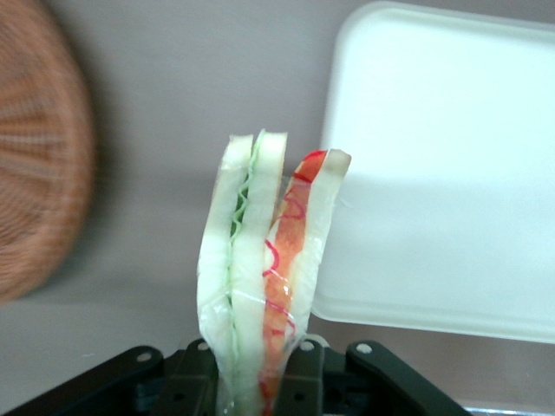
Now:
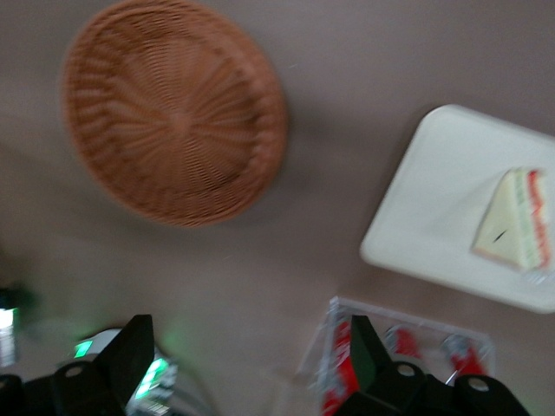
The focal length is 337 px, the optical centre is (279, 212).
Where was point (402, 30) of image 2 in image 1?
out of view
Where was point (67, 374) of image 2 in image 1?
on the gripper
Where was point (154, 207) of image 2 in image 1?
out of view
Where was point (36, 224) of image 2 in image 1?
out of view
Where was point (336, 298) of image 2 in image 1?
hidden
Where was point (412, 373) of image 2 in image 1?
on the gripper
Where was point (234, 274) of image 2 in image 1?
hidden
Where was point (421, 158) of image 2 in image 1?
[358, 117]
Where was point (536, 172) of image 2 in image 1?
out of view
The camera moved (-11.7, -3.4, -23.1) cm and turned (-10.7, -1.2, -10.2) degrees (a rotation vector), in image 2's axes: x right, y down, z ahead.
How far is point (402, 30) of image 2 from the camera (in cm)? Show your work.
Same point in image 1: out of view, so can't triangulate
Estimated depth ≈ 41.7 cm
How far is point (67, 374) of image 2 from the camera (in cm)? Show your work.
Same point in image 1: it moves with the camera, so can't triangulate
Estimated depth ≈ 10.2 cm
